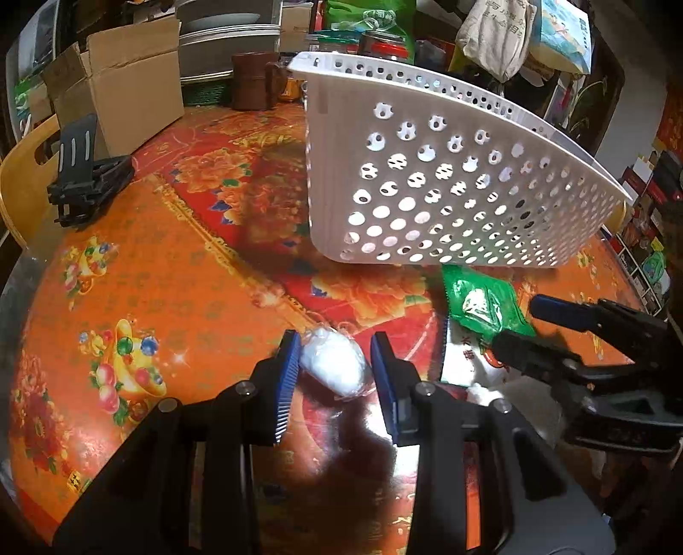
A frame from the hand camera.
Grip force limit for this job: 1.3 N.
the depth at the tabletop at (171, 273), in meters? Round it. approximately 0.16 m
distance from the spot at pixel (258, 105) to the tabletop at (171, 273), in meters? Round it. approximately 0.37 m
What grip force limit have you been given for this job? 1.3 N
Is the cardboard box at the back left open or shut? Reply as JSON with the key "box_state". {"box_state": "open"}
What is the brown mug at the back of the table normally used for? Holding drinks
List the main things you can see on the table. White basket, cardboard box, brown mug, green packet, small white bundle, black gripper-like device
